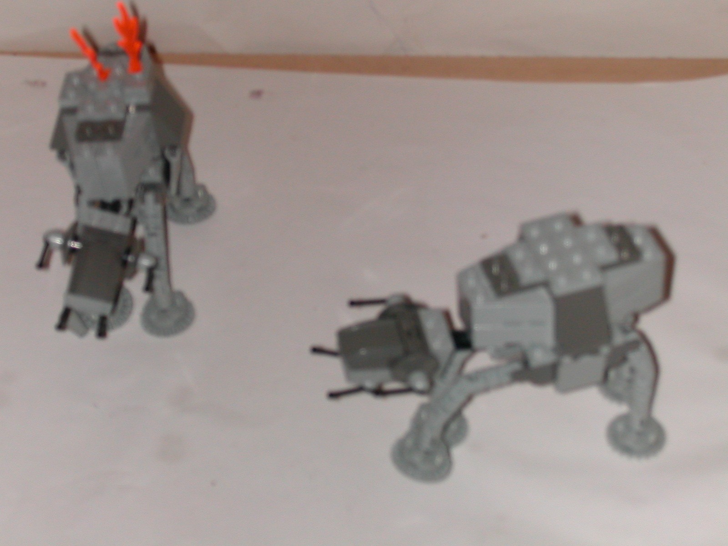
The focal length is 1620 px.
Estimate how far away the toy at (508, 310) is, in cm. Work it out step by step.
Edge pixels: (310, 351), (654, 351)
Physical size: about 11.1 cm
Size in the image = 654 - 310 = 344 px
Depth = focal length * physical size / size in the image = 1620 * 11.1 / 344 = 52.3 cm
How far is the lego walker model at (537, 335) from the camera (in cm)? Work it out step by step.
Edge pixels: (310, 349), (653, 349)
Physical size: about 11.1 cm
Size in the image = 653 - 310 = 343 px
Depth = focal length * physical size / size in the image = 1620 * 11.1 / 343 = 52.4 cm
